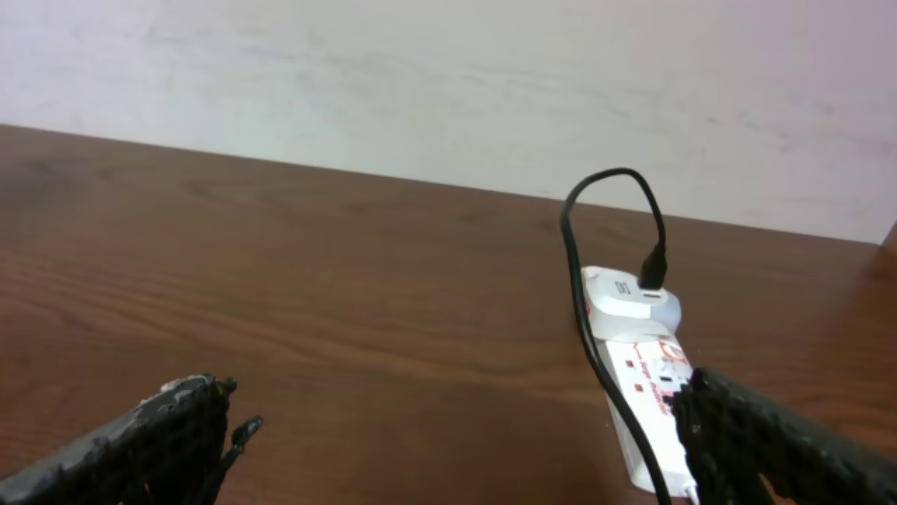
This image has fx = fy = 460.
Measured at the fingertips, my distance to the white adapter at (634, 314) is 10.9 inches.
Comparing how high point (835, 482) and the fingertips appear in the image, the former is lower.
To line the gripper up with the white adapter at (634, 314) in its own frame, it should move 5.4 inches to the right and 4.3 inches down.
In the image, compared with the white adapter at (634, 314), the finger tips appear lower.
